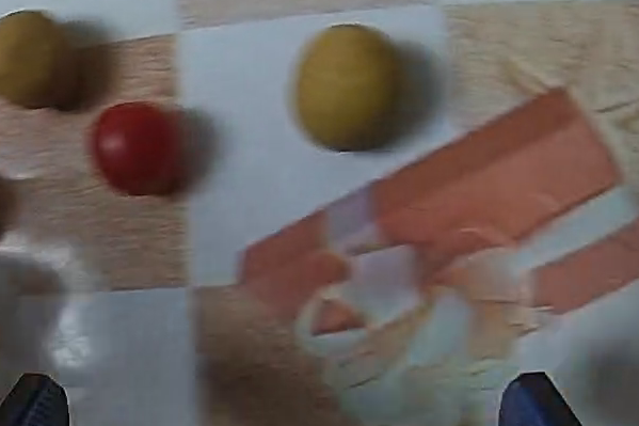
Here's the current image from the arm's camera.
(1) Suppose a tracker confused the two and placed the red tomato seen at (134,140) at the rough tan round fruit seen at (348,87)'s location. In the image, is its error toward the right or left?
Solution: right
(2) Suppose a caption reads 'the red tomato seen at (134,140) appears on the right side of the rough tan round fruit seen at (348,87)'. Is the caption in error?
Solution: yes
